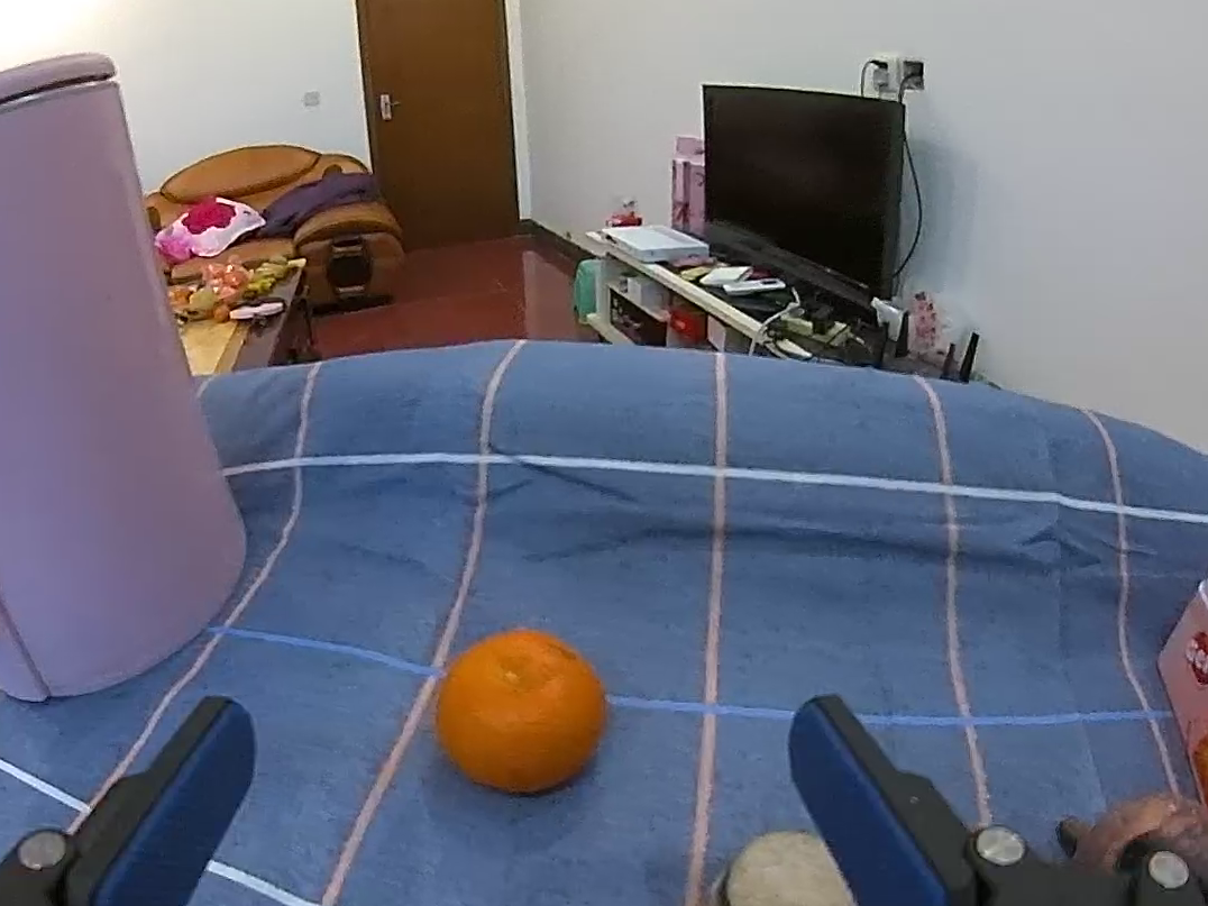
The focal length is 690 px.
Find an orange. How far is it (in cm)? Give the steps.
Location: (522, 708)
Edges: (444, 675), (597, 752)
Apparent size = √((597 − 444)² + (752 − 675)²) = 171 px
Physical size ≈ 4.7 cm
Depth = focal length × physical size / apparent size = 690 × 4.7 / 171 = 19.0 cm
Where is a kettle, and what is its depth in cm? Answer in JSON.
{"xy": [11, 408], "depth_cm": 16.7}
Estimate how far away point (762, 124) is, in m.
1.47
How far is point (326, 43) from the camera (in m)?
3.15
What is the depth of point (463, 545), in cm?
26.1
